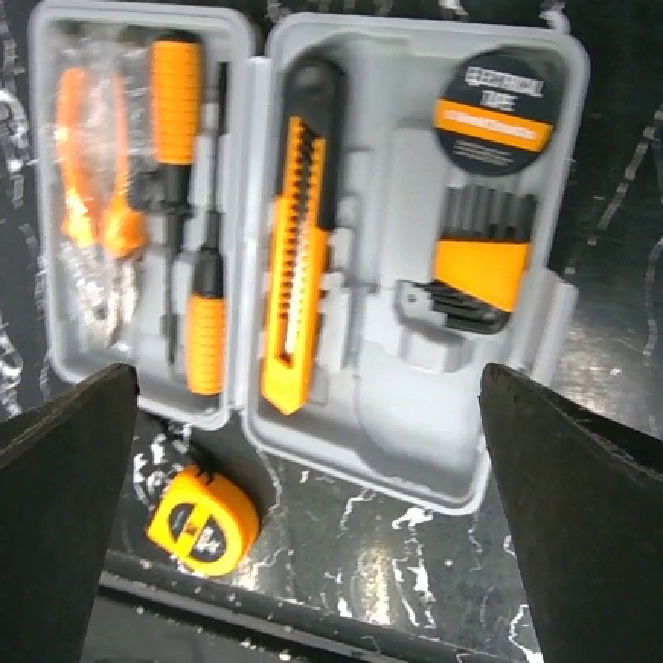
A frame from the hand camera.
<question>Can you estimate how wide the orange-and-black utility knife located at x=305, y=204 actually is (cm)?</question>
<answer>2.4cm, roughly.</answer>
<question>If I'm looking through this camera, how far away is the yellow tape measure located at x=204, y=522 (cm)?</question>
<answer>That's 33.9cm.</answer>
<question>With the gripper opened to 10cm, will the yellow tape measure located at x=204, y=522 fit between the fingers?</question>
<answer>yes</answer>
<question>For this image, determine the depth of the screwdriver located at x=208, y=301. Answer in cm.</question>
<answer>Roughly 29.0cm from the viewpoint.</answer>
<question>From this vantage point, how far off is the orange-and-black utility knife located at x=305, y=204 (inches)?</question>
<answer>Somewhere near 10.2in.</answer>
